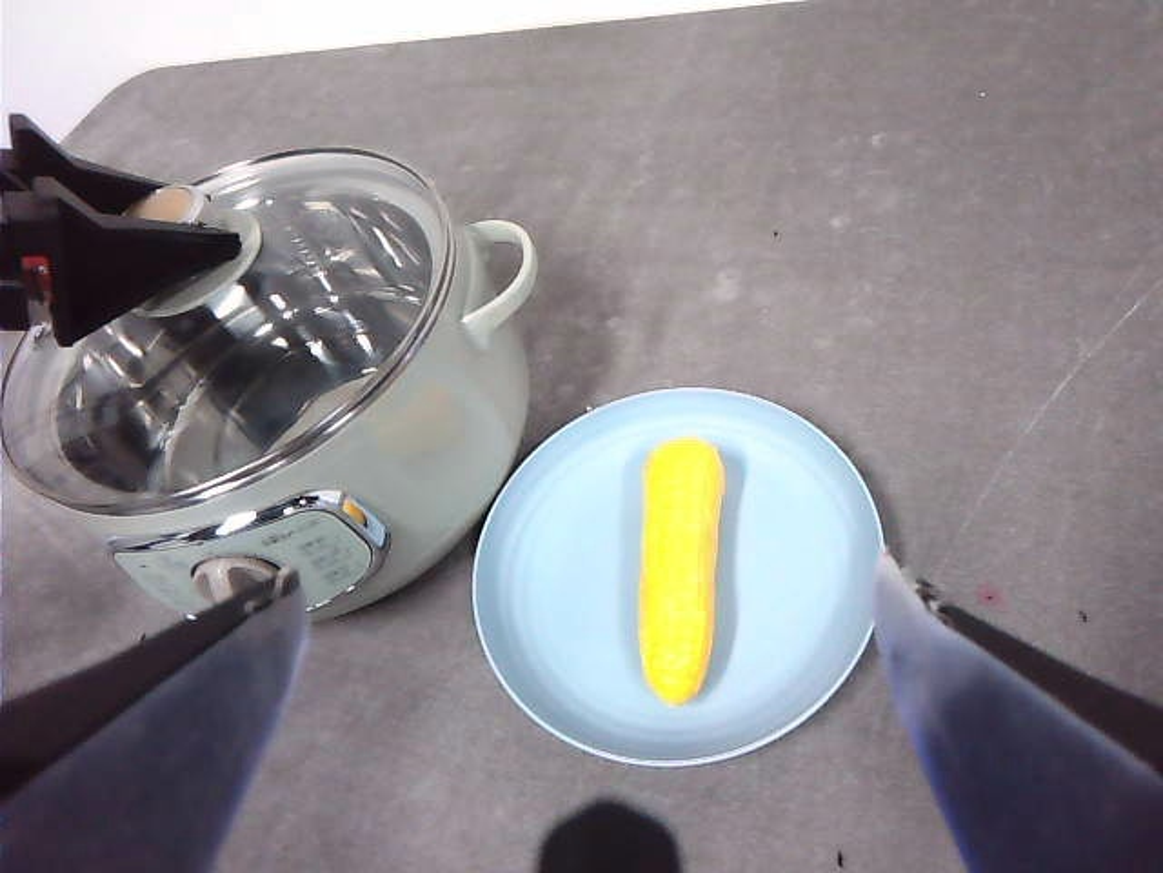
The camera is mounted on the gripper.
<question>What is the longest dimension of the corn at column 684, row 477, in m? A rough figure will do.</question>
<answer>0.13 m.</answer>
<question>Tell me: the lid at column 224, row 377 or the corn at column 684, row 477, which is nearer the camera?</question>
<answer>The corn.</answer>
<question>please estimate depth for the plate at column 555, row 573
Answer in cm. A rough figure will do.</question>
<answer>43 cm.</answer>
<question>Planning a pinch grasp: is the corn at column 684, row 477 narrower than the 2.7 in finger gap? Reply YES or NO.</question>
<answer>YES.</answer>
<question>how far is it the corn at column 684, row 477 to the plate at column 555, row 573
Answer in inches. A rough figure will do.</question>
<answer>3 in.</answer>
